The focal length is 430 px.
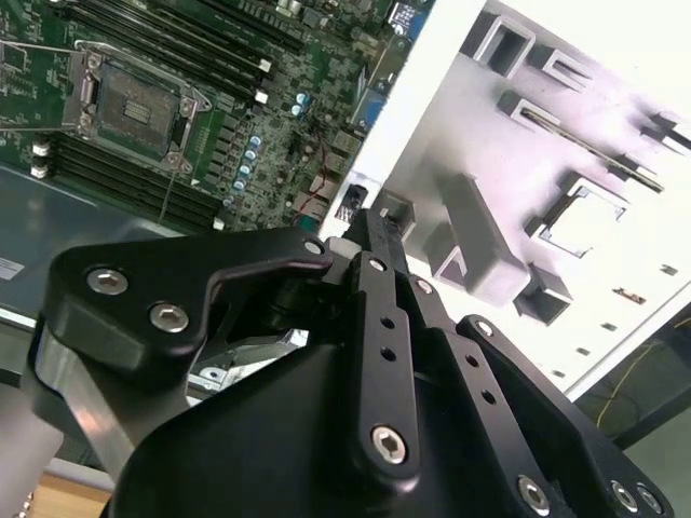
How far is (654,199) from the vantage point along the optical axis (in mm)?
370

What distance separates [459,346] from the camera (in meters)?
0.096

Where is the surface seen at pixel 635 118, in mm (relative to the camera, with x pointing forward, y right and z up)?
(328, 227, 108)

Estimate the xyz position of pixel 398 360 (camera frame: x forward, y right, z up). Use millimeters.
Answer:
(83, 11, -20)

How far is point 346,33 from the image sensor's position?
0.970ft

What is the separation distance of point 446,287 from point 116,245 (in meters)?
0.377

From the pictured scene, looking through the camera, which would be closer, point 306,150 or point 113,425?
point 113,425

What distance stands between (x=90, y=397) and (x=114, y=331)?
0.49 inches

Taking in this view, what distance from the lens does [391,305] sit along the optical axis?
0.334 ft

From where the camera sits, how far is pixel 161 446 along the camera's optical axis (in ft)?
0.182

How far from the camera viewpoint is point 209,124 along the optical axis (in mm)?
333

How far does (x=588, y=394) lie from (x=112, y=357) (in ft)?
6.255

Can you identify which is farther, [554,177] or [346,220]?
[554,177]

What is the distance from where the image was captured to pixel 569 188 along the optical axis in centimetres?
34.9

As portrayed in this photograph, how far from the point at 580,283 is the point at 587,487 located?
39.0cm

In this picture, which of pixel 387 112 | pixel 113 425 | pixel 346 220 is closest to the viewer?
pixel 113 425

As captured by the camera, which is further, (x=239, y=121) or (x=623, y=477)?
(x=239, y=121)

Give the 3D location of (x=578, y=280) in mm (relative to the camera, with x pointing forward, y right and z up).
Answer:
(417, 230, -23)

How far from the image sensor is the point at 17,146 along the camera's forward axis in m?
0.348

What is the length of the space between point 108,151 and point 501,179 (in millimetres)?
326

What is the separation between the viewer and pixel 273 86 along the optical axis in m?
0.312

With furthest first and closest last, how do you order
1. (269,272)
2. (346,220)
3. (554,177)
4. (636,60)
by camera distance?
(554,177) > (636,60) > (346,220) > (269,272)

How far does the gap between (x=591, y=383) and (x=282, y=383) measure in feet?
1.728
